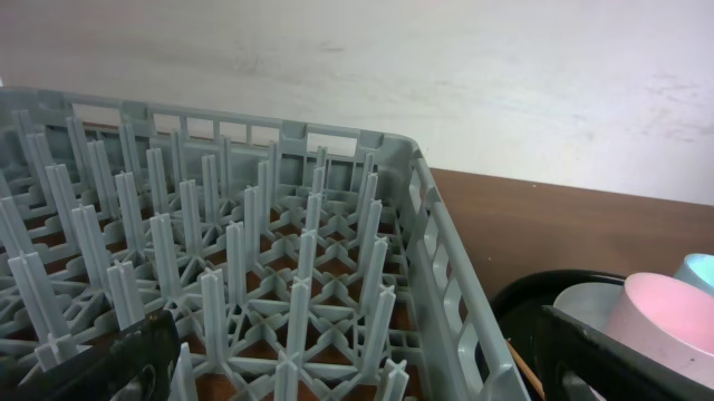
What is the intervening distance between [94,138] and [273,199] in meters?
0.22

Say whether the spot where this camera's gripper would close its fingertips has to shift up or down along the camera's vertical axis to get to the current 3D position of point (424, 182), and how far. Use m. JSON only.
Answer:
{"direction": "up", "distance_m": 0.052}

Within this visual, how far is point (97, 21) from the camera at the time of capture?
0.53 m

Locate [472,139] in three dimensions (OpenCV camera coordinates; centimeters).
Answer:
(19.4, -10.4, 61.5)

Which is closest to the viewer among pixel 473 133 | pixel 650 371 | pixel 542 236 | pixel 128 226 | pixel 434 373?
pixel 650 371

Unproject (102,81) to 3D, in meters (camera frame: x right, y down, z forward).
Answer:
(-0.409, -0.191, 0.573)

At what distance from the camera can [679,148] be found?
0.62 metres

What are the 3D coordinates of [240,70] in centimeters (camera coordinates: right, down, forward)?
(-18.4, -20.5, 56.5)

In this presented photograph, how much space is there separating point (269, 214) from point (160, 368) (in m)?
0.32

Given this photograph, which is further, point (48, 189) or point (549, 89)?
point (549, 89)

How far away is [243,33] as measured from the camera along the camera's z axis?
1.773 ft

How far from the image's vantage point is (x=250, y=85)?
0.57 meters

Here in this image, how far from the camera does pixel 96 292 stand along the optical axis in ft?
0.92

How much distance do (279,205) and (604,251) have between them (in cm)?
43.1

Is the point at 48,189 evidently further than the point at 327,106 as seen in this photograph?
No

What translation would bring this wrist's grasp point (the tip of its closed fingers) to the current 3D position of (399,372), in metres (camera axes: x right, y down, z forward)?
(0.021, 0.048, 0.077)

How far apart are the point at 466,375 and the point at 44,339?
0.27 m

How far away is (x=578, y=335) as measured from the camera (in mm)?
77

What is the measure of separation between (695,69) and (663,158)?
0.484 ft

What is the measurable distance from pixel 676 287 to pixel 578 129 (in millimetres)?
396

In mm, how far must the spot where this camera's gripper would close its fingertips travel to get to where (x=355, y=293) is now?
244

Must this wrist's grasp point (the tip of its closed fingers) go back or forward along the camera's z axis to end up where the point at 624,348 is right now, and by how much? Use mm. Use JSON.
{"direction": "back", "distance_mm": 25}

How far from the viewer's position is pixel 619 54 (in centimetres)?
54.9

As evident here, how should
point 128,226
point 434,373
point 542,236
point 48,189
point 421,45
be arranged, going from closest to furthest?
point 434,373 → point 128,226 → point 48,189 → point 542,236 → point 421,45

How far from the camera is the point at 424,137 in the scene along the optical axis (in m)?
0.61

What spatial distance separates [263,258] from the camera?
0.35 metres

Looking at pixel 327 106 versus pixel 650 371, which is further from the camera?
pixel 327 106
